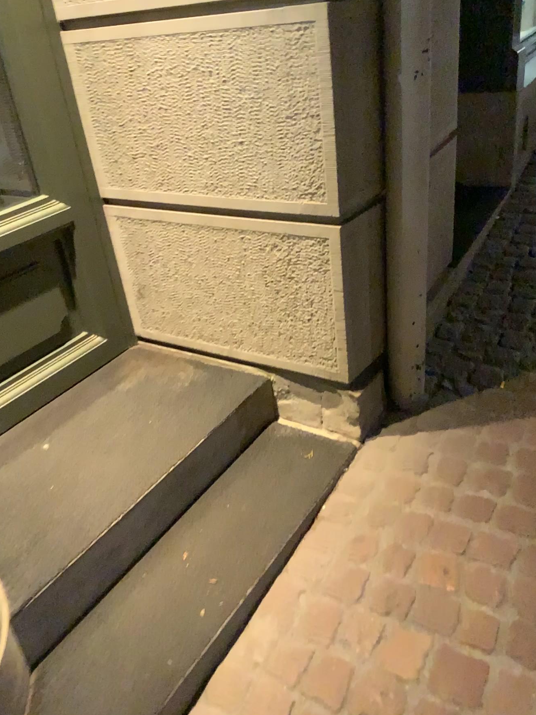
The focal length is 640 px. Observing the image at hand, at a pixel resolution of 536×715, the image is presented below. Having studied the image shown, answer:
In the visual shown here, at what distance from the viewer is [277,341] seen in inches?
73.2

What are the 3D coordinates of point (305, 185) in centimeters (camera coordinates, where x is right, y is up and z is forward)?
(9, 42, 156)

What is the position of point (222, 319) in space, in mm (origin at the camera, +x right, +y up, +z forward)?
(-136, 114, 1942)

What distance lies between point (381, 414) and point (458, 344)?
453mm

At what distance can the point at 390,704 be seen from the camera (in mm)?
1255

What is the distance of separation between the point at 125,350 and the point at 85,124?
2.36ft

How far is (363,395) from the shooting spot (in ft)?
6.12

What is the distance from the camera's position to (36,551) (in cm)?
142

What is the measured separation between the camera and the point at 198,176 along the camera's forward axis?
1.73 m

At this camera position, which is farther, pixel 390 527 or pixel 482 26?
pixel 482 26

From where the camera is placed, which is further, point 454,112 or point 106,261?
point 454,112

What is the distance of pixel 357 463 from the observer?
182cm

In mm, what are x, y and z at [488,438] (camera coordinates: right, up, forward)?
(620, -228, 1808)

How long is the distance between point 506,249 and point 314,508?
1.61 metres

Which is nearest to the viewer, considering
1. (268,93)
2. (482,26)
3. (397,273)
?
(268,93)

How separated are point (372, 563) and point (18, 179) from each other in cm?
187

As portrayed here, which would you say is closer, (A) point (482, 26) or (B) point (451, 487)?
(B) point (451, 487)

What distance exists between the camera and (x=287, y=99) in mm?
1476

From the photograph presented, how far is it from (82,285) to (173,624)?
1.07m

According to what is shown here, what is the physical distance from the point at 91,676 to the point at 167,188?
4.05 feet

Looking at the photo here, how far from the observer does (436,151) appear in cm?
165

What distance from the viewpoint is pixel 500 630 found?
1344 mm

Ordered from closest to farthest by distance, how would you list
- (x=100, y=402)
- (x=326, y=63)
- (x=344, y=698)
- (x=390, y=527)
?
(x=344, y=698) → (x=326, y=63) → (x=390, y=527) → (x=100, y=402)
